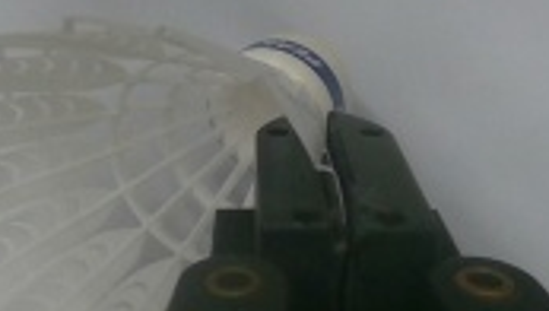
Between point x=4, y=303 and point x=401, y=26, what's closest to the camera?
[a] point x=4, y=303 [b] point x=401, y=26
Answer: a
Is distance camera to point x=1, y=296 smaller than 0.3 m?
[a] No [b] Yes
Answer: b
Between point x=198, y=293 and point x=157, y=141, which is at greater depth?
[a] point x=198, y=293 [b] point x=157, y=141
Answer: b
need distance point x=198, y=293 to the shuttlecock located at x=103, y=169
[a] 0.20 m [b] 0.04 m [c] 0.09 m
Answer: c
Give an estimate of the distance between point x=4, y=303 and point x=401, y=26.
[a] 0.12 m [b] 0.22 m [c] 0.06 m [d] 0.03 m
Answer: a
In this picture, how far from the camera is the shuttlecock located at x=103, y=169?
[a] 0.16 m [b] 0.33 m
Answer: a
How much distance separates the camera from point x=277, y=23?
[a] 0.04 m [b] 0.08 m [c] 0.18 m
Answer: c
